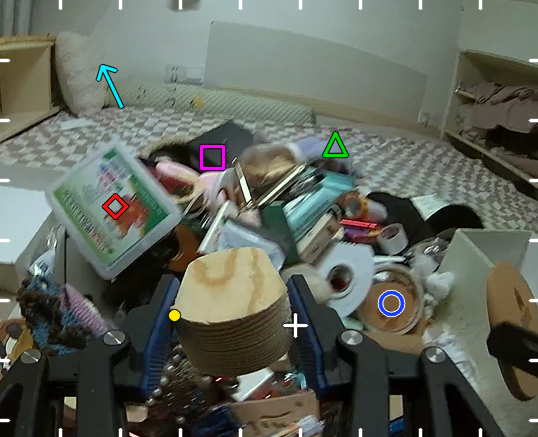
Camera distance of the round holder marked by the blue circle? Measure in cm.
31.9 cm
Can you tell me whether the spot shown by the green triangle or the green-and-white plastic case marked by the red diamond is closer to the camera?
the green-and-white plastic case marked by the red diamond
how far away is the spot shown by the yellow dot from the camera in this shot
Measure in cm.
9.6 cm
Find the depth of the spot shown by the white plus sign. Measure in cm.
10.2 cm
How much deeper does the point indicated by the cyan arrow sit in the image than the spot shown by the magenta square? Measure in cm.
47.1 cm
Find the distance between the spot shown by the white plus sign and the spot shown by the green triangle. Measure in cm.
62.8 cm
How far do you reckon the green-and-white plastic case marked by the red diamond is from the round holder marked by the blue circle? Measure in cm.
31.5 cm
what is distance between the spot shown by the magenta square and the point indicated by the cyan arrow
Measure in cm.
90.0 cm
